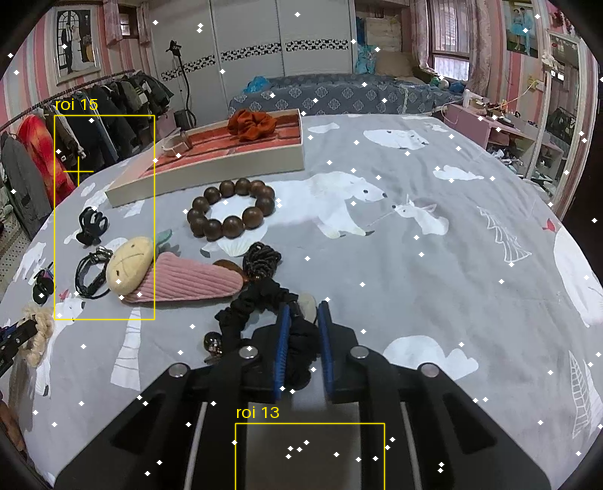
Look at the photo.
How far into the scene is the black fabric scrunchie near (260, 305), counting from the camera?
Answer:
About 5.6 inches
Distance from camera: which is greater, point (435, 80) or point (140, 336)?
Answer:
Point (435, 80)
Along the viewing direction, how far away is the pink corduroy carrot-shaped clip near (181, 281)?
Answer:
About 5.8 inches
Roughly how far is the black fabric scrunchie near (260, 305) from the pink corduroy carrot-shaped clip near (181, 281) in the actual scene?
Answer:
About 2.4 inches
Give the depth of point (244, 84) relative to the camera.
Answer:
About 107.8 inches
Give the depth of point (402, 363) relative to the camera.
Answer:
About 4.2 inches
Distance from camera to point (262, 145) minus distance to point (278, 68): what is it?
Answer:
About -88.8 inches
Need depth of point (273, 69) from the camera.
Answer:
About 103.6 inches
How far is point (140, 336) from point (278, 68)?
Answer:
About 143.9 inches
